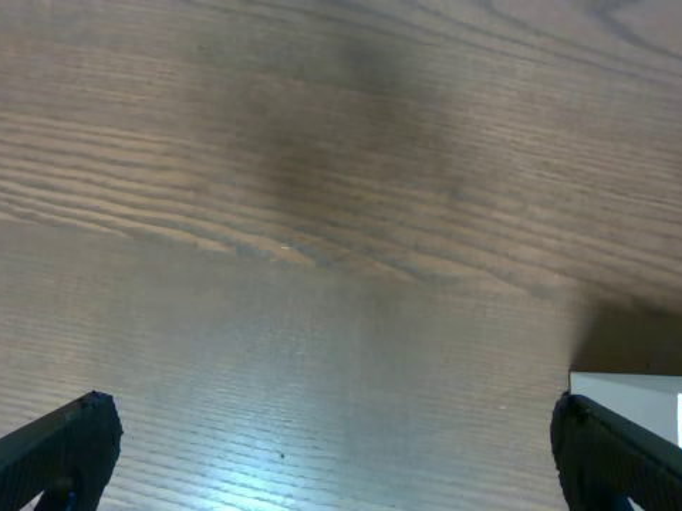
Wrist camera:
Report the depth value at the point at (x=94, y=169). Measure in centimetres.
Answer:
It's 33.7 centimetres away.
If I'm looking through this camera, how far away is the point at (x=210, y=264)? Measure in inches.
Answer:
Approximately 13.1 inches.
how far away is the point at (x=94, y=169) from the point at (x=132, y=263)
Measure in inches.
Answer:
3.0 inches
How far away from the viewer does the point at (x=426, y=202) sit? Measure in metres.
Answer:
About 0.352 metres from the camera.
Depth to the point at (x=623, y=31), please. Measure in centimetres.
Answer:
That's 38.5 centimetres.
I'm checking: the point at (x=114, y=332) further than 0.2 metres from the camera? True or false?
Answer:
true
